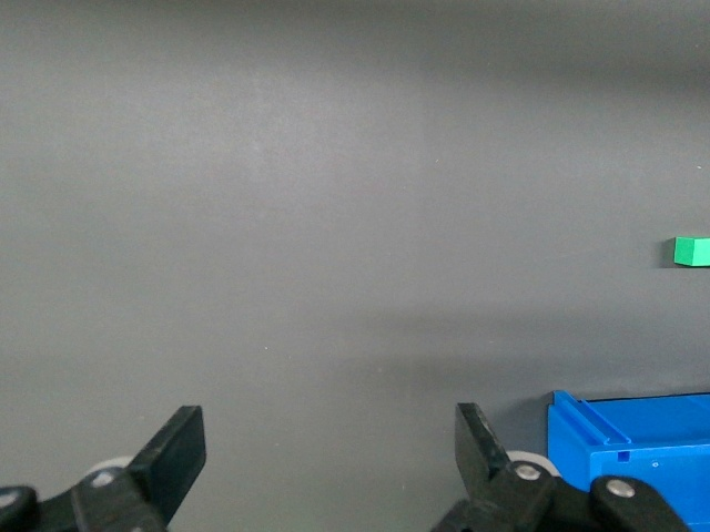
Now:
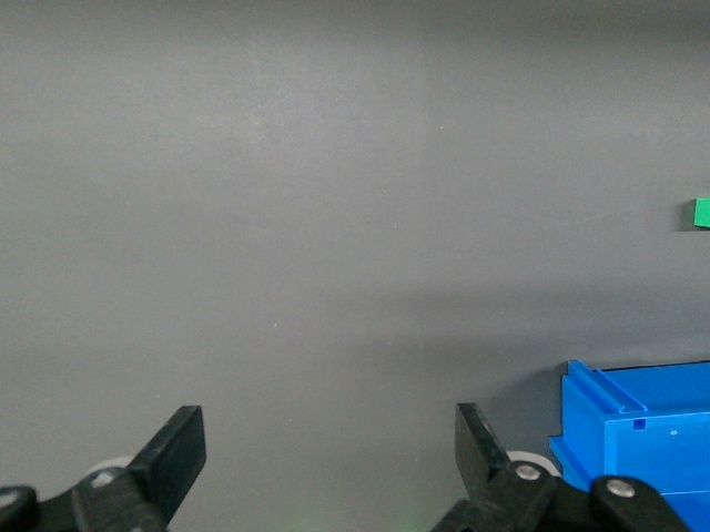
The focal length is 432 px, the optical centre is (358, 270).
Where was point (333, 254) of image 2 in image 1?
[327, 279]
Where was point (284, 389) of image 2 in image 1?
[272, 413]
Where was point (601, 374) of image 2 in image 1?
[586, 405]
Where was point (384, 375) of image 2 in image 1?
[373, 401]
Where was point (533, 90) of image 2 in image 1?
[524, 129]
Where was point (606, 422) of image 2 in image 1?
[591, 454]
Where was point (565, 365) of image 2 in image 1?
[551, 395]
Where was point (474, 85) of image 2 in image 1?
[469, 122]
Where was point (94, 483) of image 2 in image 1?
on the gripper
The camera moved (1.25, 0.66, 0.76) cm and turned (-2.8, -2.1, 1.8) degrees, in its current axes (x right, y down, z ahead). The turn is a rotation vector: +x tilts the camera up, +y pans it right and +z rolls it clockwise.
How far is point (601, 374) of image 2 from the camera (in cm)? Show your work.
Match in image 1: (586, 405)
Lens distortion: small
With the camera's turn undone = (586, 405) rotated by (2.8, 2.1, -1.8) degrees = (607, 377)
Disparity in x = 607 - 601 = 6 px, too small to triangulate
Depth ≈ 55.3 cm
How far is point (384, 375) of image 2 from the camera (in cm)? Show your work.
Match in image 1: (373, 401)
Lens distortion: small
With the camera's turn undone = (373, 401) rotated by (2.8, 2.1, -1.8) degrees = (392, 378)
Disparity in x = 392 - 384 = 8 px, too small to triangulate
Depth ≈ 60.2 cm
